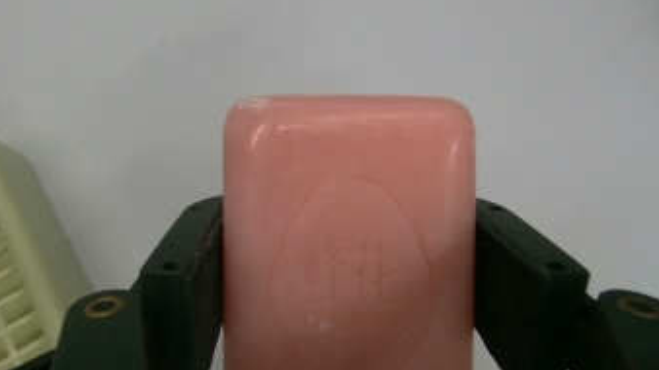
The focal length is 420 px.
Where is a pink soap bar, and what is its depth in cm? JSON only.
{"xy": [349, 168], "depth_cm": 8.0}
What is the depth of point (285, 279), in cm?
8.0
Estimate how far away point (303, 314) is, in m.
0.080
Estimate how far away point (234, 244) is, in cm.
8.3
